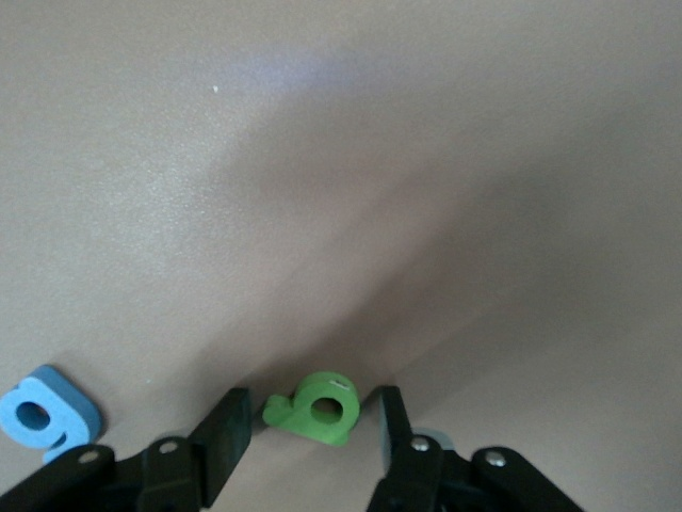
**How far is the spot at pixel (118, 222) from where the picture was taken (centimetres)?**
13.8 cm, roughly.

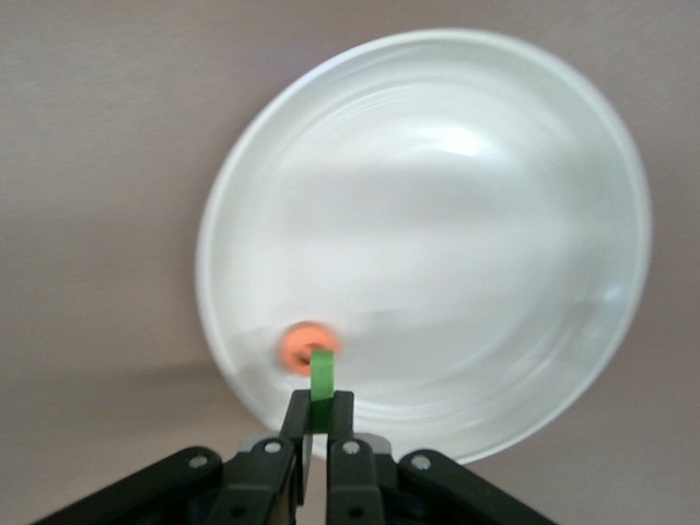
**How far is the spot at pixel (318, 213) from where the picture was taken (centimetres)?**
19.1 cm, roughly.

